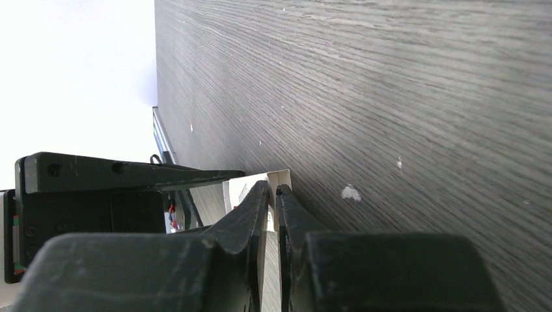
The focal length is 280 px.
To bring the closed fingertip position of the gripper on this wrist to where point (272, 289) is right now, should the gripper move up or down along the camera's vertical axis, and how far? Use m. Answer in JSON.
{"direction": "down", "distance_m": 0.072}

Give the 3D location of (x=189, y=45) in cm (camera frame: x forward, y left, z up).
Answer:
(32.1, 10.1, 12.8)

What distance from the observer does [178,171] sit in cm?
19.0

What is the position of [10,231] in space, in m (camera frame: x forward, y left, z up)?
(0.149, 0.142, -0.040)

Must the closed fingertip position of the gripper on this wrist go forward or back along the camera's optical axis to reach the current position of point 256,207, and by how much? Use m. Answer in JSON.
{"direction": "back", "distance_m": 0.045}

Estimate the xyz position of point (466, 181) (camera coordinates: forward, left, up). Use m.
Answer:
(0.074, -0.050, -0.007)

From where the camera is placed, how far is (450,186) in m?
0.078

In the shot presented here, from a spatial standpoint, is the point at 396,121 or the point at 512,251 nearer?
the point at 512,251

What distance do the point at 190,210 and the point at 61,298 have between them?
39.3cm

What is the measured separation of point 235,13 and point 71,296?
0.665 ft

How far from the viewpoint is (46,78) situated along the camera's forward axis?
574 mm

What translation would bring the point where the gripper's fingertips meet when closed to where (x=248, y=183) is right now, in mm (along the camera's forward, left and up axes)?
(15, 14, 1)

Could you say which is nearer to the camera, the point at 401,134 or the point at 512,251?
the point at 512,251

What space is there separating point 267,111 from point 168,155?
412 millimetres

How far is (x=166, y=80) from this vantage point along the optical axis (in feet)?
1.591

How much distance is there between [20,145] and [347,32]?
77.4cm

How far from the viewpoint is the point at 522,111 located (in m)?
0.062

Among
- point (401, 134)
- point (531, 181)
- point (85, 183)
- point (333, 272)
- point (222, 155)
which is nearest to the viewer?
point (333, 272)

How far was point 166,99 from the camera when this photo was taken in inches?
19.91

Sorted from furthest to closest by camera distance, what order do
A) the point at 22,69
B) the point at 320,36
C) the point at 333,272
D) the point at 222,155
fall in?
the point at 22,69 > the point at 222,155 > the point at 320,36 > the point at 333,272

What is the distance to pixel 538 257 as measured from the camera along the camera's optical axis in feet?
0.204

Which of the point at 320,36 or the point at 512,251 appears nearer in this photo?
the point at 512,251

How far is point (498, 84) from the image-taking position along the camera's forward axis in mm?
66

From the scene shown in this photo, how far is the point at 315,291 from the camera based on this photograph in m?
0.032

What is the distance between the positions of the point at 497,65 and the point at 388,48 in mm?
33

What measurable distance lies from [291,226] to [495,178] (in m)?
0.054

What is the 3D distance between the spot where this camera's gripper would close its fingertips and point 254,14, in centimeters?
10.8
